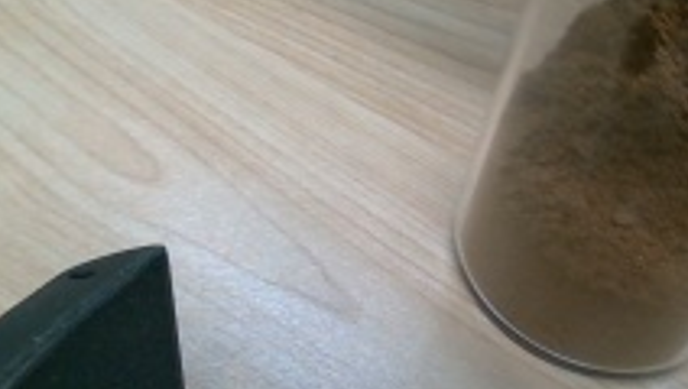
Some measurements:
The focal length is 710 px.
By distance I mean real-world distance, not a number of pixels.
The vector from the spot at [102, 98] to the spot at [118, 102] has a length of 0.5 centimetres.
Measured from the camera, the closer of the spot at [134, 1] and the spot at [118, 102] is the spot at [118, 102].
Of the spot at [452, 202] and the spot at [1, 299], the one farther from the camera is the spot at [452, 202].
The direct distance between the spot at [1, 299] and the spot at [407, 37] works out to 16.7 centimetres.
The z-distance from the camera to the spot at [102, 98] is 23.8 centimetres.
